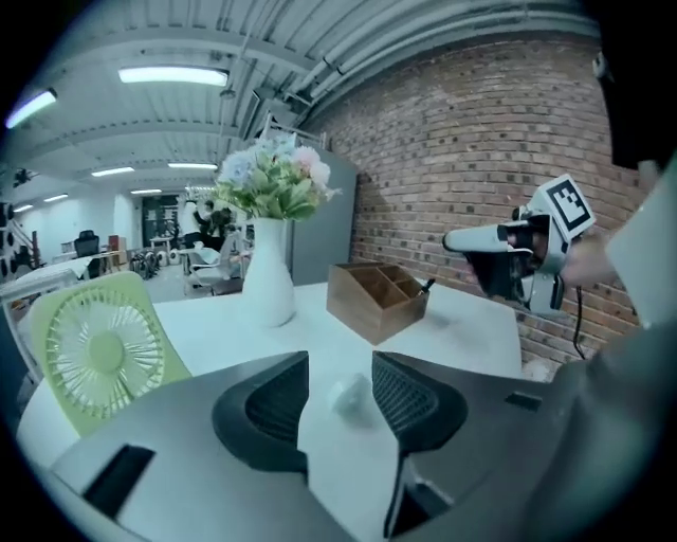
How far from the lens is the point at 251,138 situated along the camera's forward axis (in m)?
2.026

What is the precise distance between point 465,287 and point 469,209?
1.350 ft

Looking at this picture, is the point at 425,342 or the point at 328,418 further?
the point at 425,342

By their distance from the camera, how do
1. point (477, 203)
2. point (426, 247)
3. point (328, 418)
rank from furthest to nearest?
1. point (426, 247)
2. point (477, 203)
3. point (328, 418)

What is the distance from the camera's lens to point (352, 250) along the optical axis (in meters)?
1.335

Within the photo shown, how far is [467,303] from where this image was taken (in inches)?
19.63

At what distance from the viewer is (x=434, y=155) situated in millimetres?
742

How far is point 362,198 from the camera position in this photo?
3.927 ft

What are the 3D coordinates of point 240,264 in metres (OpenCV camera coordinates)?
(-1.102, -0.097, 1.579)

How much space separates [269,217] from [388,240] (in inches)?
36.99

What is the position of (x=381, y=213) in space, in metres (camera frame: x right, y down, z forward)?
(0.283, -0.426, 1.085)

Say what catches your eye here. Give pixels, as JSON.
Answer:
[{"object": "wooden organizer", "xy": [377, 297]}]

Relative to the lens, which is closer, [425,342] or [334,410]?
[334,410]

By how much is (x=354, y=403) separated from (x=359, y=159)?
1505 mm

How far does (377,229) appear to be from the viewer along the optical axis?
1130 millimetres

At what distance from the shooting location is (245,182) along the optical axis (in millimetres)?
184

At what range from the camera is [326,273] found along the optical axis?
117.5cm

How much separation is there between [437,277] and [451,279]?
3.15 inches
